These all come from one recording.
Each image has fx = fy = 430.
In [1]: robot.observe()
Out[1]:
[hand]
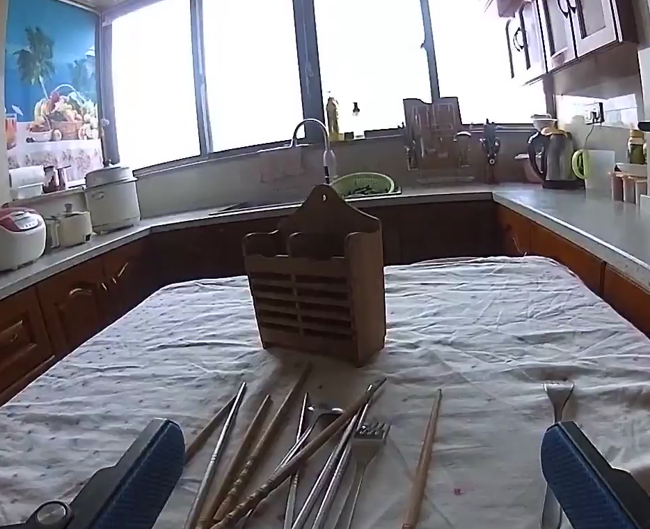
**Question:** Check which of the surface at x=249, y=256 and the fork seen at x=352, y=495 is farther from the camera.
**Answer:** the surface at x=249, y=256

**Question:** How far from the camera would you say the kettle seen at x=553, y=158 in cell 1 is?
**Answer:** 4.8 feet

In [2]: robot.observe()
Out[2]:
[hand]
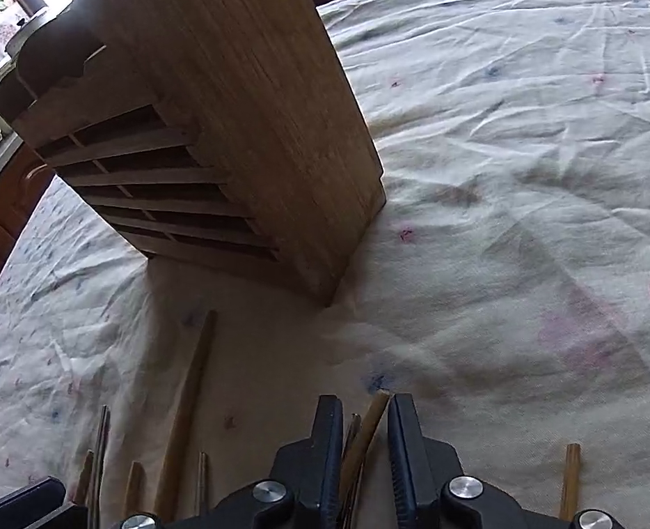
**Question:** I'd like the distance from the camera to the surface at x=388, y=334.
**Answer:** 0.5 feet

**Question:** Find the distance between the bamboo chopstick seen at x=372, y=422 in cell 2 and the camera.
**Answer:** 0.4 feet

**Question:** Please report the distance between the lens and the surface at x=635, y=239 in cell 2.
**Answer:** 0.4 feet

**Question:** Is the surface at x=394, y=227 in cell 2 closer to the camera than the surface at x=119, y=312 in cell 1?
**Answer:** yes

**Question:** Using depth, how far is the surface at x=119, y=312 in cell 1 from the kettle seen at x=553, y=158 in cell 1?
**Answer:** 5.8 feet

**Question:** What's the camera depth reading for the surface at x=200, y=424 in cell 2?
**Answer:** 0.5 feet

